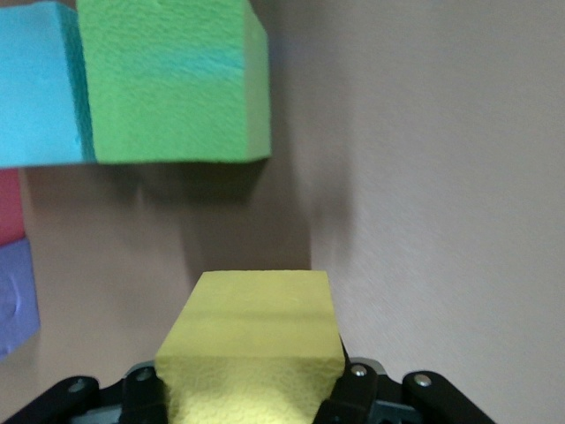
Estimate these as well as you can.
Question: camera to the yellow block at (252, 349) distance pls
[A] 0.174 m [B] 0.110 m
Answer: [B] 0.110 m

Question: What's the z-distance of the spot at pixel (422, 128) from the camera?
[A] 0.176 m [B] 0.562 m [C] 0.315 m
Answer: [A] 0.176 m

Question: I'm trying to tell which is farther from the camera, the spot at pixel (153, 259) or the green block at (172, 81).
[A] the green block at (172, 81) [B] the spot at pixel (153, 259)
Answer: [B] the spot at pixel (153, 259)

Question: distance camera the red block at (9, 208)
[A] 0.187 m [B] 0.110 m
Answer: [A] 0.187 m

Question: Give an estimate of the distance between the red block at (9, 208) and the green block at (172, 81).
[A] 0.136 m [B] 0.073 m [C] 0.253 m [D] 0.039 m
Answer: [A] 0.136 m

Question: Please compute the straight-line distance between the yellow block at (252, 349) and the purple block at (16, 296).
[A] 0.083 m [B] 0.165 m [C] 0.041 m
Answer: [B] 0.165 m

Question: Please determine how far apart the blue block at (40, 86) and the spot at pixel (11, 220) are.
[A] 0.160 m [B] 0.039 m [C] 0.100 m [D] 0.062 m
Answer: [C] 0.100 m

